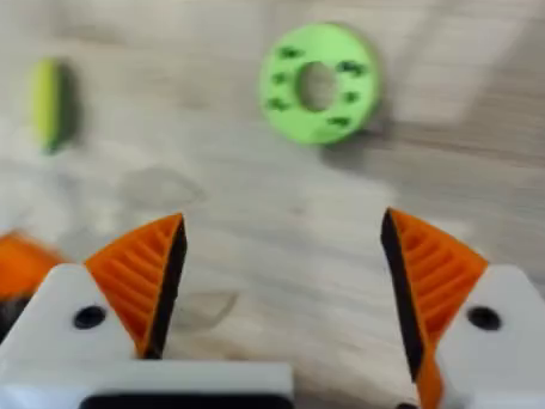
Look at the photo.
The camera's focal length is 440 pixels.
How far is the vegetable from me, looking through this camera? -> Depth: 423 millimeters.
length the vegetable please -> close to 90 millimeters
